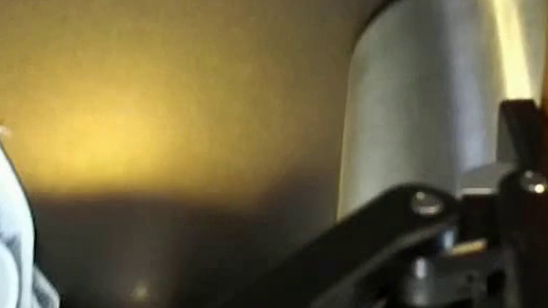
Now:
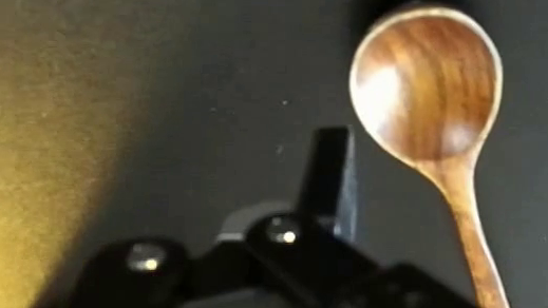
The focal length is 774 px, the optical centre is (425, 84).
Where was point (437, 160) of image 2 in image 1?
out of view
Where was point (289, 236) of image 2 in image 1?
on the gripper
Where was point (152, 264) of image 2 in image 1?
on the gripper
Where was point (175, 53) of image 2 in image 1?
out of view
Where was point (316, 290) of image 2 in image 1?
on the gripper
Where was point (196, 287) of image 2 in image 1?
on the gripper
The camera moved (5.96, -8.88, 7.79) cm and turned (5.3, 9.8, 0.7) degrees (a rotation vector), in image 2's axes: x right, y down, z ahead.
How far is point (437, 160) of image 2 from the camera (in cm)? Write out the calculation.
Same point in image 1: out of view, so can't triangulate
Depth by eye ≈ 23.4 cm
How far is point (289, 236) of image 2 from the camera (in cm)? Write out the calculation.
Same point in image 1: it moves with the camera, so can't triangulate
Depth by eye ≈ 11.4 cm
